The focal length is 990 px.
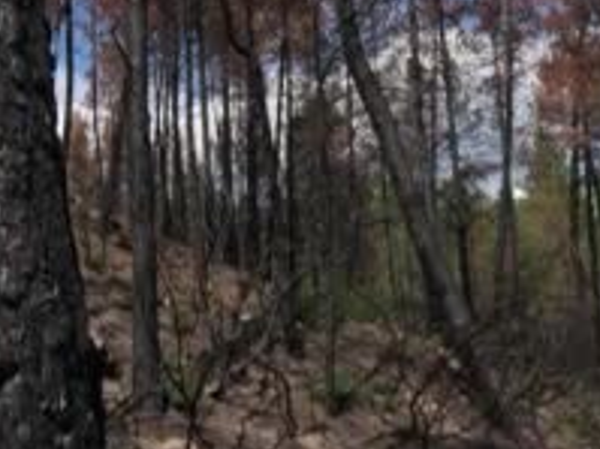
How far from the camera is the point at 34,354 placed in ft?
4.22

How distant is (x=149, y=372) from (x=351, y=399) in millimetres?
1706

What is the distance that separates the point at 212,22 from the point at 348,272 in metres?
10.3

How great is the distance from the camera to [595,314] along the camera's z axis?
59.7ft

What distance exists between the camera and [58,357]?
1.32 metres

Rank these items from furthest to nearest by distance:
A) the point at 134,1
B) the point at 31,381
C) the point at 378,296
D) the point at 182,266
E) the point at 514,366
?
the point at 182,266, the point at 378,296, the point at 514,366, the point at 134,1, the point at 31,381

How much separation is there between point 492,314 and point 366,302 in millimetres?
3666

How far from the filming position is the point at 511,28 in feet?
66.6

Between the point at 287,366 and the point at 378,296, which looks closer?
the point at 287,366

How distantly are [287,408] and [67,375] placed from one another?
4464 mm

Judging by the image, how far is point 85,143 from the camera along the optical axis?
21.0m

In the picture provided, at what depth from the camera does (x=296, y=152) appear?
10635 millimetres

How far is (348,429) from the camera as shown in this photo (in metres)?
6.36

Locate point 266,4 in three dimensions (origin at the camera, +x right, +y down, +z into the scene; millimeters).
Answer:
(-588, -3814, 16910)

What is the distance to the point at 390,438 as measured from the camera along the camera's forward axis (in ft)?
20.8

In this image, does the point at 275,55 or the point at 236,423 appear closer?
the point at 236,423

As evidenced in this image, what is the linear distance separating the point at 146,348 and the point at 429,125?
12.4 metres

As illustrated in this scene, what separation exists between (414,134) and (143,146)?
9179 millimetres

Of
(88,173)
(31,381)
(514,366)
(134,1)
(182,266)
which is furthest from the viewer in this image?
(88,173)

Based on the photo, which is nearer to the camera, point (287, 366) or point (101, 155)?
point (287, 366)

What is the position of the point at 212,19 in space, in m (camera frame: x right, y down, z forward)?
(-1.68, -3.93, 18.59)

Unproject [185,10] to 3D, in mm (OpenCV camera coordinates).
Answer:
(-1898, -3538, 15982)

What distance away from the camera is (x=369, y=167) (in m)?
18.9
